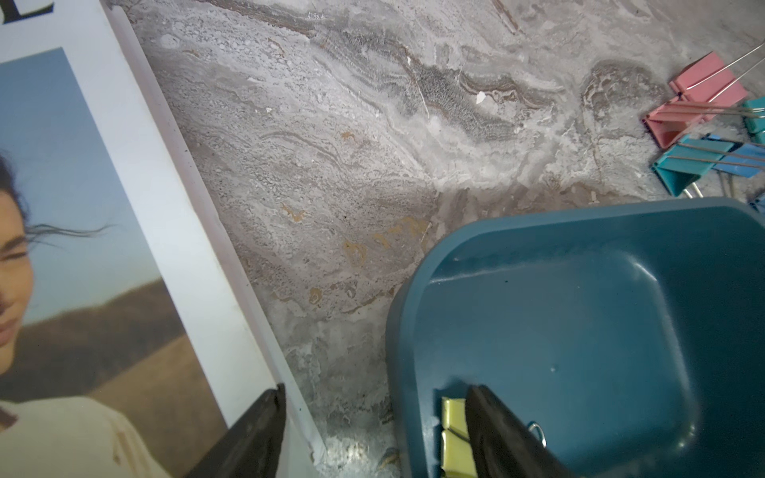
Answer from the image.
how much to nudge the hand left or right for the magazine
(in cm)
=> Left: 8.3 cm.
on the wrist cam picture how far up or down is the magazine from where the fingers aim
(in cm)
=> Up: 1.1 cm.
